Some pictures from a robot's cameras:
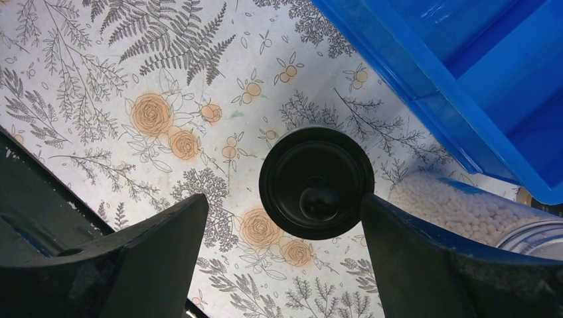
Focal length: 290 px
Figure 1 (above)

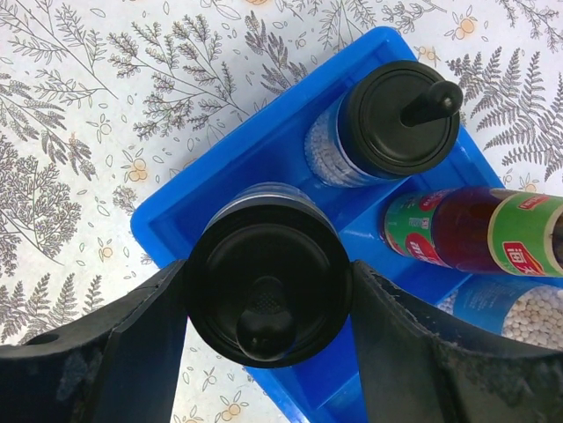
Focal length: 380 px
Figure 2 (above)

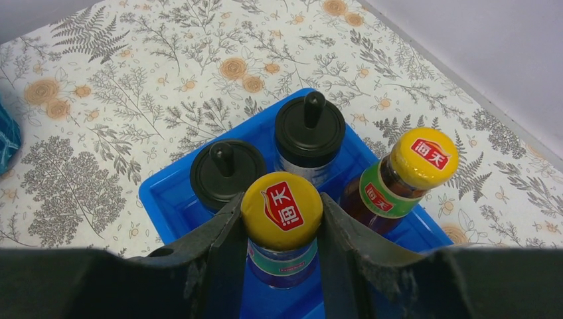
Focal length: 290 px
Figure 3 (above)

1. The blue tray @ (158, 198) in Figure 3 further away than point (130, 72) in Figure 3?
no
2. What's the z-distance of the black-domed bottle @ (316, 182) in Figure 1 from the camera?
14.6 centimeters
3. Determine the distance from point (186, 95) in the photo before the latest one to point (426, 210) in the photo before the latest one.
19.7 centimeters
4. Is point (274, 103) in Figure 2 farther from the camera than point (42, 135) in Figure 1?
no
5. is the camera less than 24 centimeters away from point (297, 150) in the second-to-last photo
no
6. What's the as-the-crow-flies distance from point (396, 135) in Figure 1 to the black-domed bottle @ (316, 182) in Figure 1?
13.9 centimeters
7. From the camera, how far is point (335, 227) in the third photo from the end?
15.2 centimeters
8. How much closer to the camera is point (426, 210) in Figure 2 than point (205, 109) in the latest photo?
14.0 centimeters
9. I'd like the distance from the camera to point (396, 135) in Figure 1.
25.2 centimeters
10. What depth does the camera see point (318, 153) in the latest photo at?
24.1 centimeters
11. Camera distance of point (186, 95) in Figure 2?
29.7 centimeters
